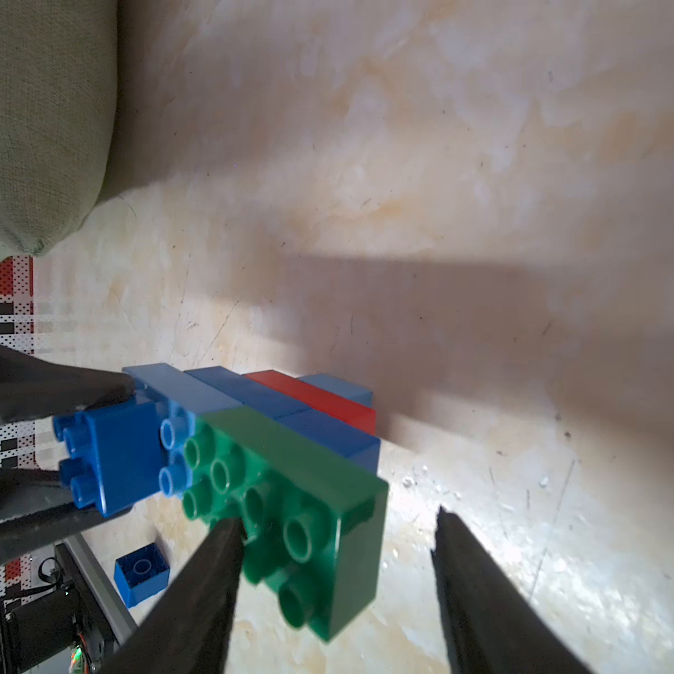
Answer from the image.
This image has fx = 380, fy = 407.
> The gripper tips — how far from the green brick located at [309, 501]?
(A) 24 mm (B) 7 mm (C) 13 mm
(A) 24 mm
